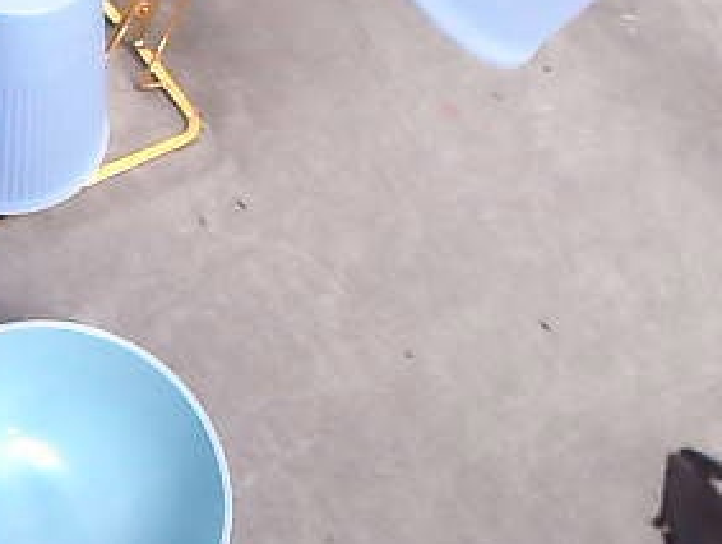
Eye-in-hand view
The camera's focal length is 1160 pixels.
which is deeper the bowl located at x=52, y=494 or the spot at pixel x=679, y=404
the spot at pixel x=679, y=404
From the bowl located at x=52, y=494, how far is the spot at pixel x=455, y=512, in centimeters? No need to be exact.
18 cm
Is the spot at pixel x=309, y=438 further away from the camera than the spot at pixel x=136, y=422?
yes
How far off is the spot at pixel x=455, y=512 from whoever took this picture, in centimeters? No need to be exact.
51 cm
What's the z-distance of the spot at pixel x=128, y=351 from the camera, in centimeters? No need to be exact.
41 cm
Next: the spot at pixel x=67, y=100 or the spot at pixel x=554, y=460, which is closer to the camera?
the spot at pixel x=67, y=100
Next, the distance between the spot at pixel x=136, y=422 and the spot at pixel x=554, y=460. Answer in centimeters. No need to be exact.
22 cm
